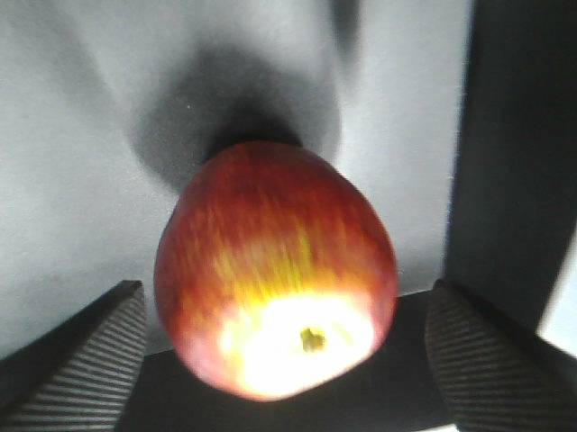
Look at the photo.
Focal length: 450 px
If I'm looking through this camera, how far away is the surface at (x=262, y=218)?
4.5 in
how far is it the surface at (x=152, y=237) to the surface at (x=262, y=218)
3.5 in
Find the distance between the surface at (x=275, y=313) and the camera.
4.3 in
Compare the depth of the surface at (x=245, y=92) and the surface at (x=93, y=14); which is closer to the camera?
the surface at (x=93, y=14)
